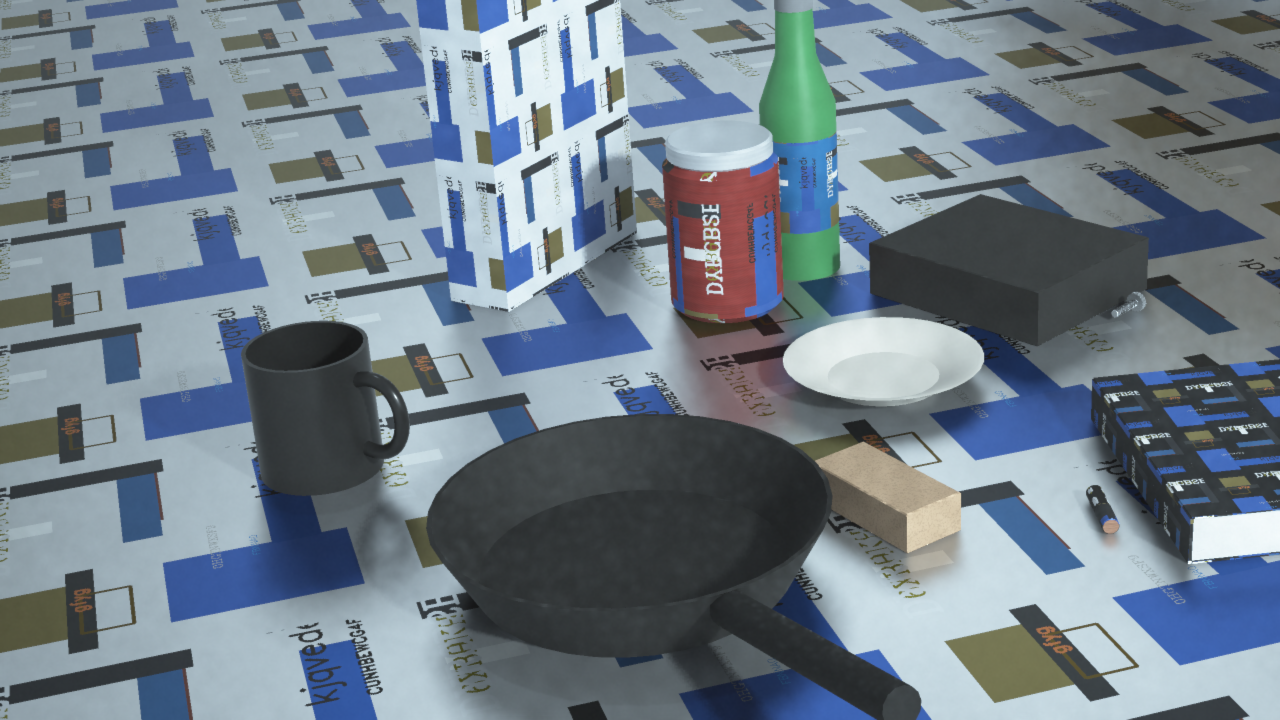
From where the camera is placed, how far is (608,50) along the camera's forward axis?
5.342 ft

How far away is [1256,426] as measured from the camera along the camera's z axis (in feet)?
4.09

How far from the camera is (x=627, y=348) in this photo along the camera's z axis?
1496 mm

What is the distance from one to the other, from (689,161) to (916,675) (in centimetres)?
52.3

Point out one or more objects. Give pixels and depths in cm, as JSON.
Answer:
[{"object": "bottle", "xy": [803, 145], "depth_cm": 154.6}, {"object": "box", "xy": [1009, 268], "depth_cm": 147.4}]

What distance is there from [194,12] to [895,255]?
4.332 ft

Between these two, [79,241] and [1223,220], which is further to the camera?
[79,241]

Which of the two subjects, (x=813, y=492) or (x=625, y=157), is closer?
(x=813, y=492)

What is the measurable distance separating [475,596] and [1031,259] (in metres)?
0.57

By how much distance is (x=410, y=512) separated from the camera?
1.28 metres

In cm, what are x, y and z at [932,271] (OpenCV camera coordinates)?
(22.0, -6.6, 150.1)

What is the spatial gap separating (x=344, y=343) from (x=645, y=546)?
0.899 feet

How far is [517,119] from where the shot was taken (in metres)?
1.54

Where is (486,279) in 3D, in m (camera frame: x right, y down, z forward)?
(-0.121, -0.063, 1.573)

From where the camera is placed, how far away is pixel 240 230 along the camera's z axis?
1.79 m

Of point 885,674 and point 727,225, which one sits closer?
point 885,674

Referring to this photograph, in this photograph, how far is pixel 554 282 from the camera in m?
1.62

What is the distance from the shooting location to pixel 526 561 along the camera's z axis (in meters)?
1.21
